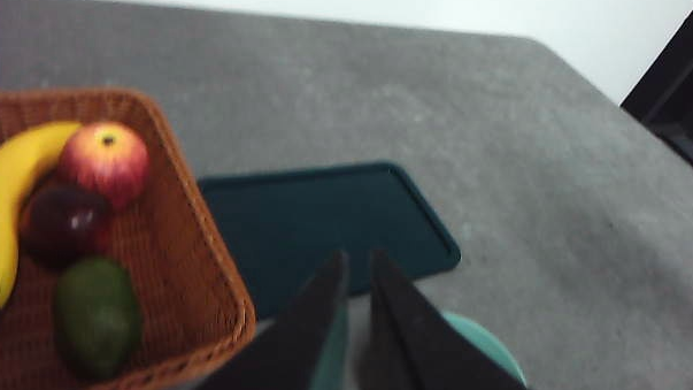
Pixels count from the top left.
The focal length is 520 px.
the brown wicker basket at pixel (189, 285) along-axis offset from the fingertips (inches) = 9.3
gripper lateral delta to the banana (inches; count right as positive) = -10.6
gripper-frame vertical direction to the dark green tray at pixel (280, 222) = down
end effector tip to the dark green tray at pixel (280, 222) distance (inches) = 16.4
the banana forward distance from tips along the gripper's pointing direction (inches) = 10.6
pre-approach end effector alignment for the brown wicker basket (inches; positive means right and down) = [-5.3, +7.0]
